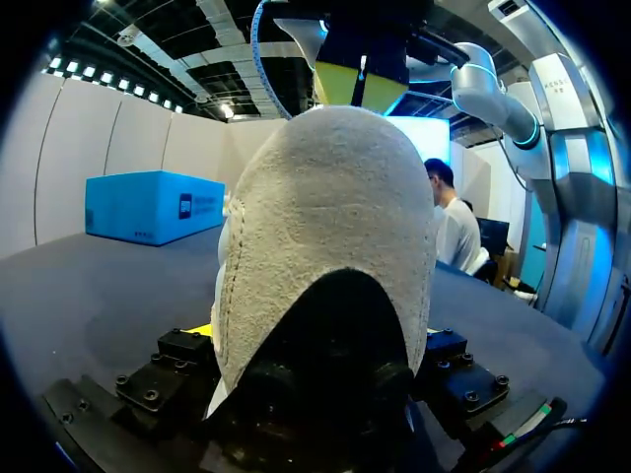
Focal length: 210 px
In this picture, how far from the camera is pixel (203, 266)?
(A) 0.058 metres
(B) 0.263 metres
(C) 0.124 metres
B
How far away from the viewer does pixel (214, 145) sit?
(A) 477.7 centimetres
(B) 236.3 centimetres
B
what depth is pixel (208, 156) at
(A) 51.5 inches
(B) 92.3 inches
B
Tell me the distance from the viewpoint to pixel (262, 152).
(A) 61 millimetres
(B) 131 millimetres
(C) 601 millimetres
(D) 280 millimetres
A
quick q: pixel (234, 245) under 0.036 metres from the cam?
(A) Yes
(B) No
B
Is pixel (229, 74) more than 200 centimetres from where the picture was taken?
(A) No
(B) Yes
B
